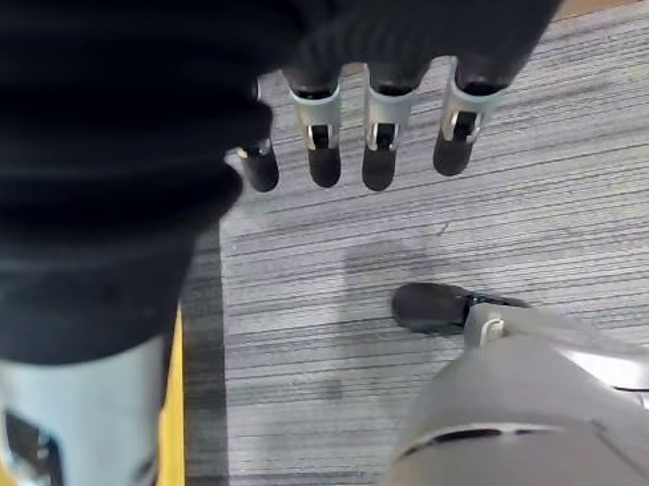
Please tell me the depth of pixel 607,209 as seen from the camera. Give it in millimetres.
About 563 mm.

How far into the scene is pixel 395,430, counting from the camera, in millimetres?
About 566 mm.

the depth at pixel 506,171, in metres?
About 0.581 m.

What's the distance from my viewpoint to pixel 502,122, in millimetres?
About 591 mm.

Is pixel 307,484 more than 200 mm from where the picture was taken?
Yes.

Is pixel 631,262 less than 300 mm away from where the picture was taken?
No.

